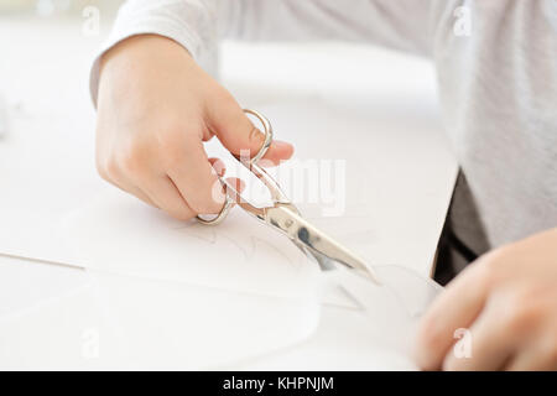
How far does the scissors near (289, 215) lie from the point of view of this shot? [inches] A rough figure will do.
20 inches from the camera.
